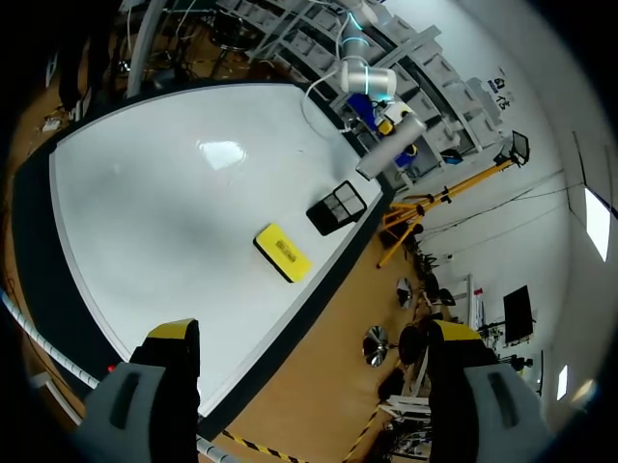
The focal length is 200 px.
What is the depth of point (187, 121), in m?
0.336
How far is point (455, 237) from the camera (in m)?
2.289
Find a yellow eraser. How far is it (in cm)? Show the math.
Location: (275, 246)
Edge pixels: (262, 230), (303, 277)
Apparent size = √((303 − 262)² + (277 − 230)²) = 62 px
Real size ≈ 11.1 cm
Distance from the camera = focal length × real size / apparent size = 200 × 11.1 / 62 = 35.8 cm
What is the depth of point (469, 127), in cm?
121.9
